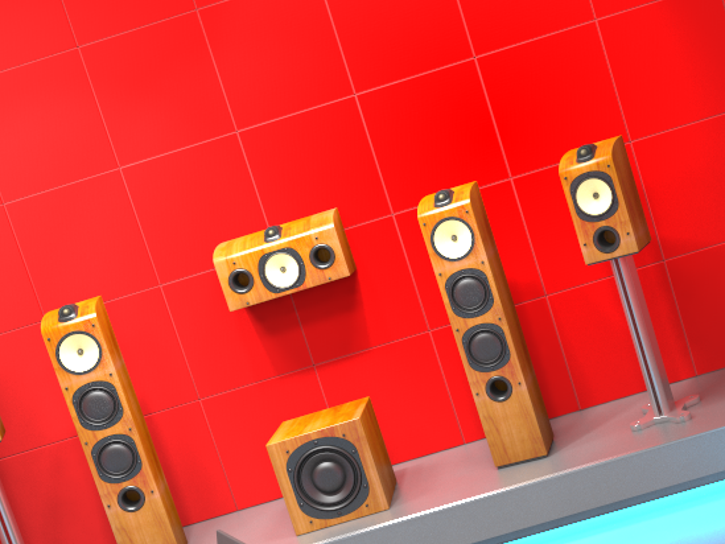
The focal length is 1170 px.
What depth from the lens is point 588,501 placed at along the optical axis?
4007 millimetres

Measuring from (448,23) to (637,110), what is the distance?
826mm

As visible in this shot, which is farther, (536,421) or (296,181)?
(296,181)

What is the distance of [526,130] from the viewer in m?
4.66

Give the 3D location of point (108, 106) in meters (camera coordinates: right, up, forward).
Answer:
(-1.01, 0.66, 4.84)

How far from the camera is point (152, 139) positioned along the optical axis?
4833mm

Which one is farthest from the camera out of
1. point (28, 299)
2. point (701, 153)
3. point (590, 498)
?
point (28, 299)

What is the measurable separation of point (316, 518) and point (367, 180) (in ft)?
4.47

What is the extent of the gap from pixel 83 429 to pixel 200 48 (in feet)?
5.11

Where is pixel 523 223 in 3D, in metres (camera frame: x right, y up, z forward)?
(0.65, 0.20, 4.71)

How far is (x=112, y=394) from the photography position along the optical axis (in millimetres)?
4404

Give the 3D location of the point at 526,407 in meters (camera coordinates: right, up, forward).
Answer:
(0.60, -0.50, 4.25)

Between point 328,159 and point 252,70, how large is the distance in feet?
1.50

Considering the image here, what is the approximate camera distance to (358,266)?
4.80 metres

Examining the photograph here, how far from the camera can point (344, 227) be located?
15.7ft

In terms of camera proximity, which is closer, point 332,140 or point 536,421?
point 536,421

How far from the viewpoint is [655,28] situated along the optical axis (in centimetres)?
456

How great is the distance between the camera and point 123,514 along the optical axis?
4.44 meters

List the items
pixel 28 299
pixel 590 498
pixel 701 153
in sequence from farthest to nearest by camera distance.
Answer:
1. pixel 28 299
2. pixel 701 153
3. pixel 590 498

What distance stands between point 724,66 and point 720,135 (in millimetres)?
270

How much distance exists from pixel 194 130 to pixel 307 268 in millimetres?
751

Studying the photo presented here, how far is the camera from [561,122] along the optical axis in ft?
15.2
